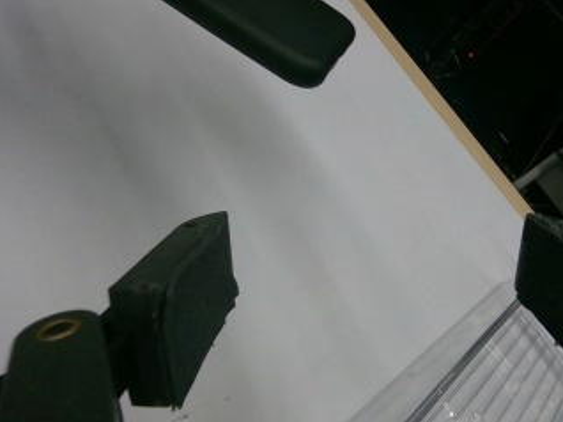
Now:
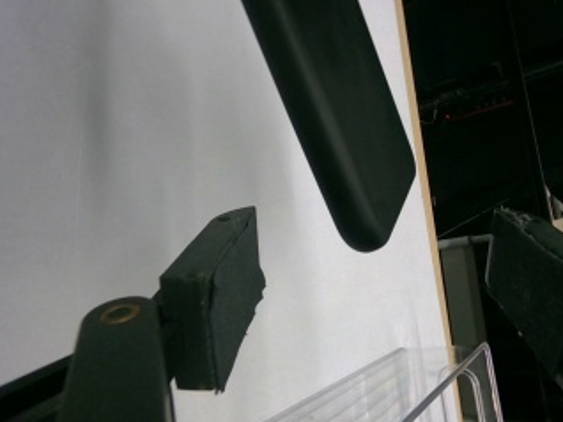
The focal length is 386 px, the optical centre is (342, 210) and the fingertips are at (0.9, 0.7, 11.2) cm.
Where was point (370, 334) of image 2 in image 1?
[457, 284]
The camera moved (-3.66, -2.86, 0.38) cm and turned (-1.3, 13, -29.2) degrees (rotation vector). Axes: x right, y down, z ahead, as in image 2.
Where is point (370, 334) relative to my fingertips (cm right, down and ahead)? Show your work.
Match in image 1: (457, 284)
Lens distortion: small
Without the rotation = (457, 284) rotated by (1.3, -13, 29.2) degrees = (323, 297)
Disparity in x = 323 - 370 = -47 px
Pixels from centre = 323 - 342 = -19 px
Depth = (focal length × move right - pixels from centre × move ahead) / disparity = (386 × (-3.66) - (-19) × 0.38) / (-47) = (-1412.76 - (-7.22)) / (-47) = -1405.54 / (-47) = 29.9 cm
Right of the camera = (x - centre x) × depth / focal length = (370 - 342) × 29.9 / 386 = 2.2 cm
Down from the camera = (y - centre y) × depth / focal length = (334 - 210) × 29.9 / 386 = 9.6 cm
Offset = (right, down, depth) - fingertips = (2.2, 9.6, 29.9) - (0.9, 0.7, 11.2) = (1.3, 8.9, 18.7) cm
Would the fingertips close on that exact spot? no
